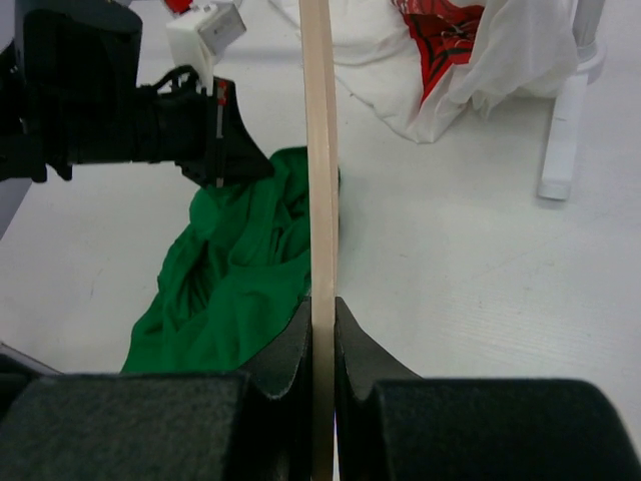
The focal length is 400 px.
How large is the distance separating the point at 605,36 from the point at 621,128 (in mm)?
132

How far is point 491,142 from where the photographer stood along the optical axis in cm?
47.3

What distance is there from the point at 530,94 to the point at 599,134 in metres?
0.088

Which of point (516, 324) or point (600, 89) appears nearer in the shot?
point (516, 324)

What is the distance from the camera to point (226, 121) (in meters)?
0.355

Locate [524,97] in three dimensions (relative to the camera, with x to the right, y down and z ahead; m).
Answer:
(0.240, -0.182, 0.478)

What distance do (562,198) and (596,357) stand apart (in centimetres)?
16.0

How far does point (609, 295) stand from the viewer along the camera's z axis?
38.2 centimetres

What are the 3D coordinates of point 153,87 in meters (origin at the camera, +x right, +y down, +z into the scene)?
(-0.143, -0.130, 0.319)

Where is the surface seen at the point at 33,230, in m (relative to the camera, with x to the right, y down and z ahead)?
(-0.511, -0.027, 0.674)

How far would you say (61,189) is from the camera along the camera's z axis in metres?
0.688

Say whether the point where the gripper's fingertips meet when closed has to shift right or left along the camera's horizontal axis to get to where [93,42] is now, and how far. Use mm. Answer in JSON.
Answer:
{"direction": "left", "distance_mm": 153}

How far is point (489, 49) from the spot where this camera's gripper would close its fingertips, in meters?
0.228

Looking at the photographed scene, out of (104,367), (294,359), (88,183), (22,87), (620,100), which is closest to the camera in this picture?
(294,359)

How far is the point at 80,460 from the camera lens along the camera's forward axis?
1.18 inches

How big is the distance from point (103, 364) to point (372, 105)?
512mm

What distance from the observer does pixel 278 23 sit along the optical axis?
0.660 metres

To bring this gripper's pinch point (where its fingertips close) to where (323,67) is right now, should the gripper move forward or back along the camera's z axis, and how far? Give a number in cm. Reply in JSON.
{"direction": "back", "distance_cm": 2.5}

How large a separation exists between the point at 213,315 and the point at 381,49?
1.382 ft

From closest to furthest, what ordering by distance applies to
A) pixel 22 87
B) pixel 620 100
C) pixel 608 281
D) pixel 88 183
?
pixel 22 87 → pixel 608 281 → pixel 620 100 → pixel 88 183

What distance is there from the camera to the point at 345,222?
49.7cm

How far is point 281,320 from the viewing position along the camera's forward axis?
0.446 meters

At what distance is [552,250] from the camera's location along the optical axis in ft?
1.351

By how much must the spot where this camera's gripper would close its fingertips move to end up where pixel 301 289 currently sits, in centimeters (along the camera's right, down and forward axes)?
(-2.8, 3.0, 29.4)

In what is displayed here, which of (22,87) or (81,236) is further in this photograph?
(81,236)

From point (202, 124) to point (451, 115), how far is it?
0.300m

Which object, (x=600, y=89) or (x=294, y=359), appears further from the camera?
(x=600, y=89)
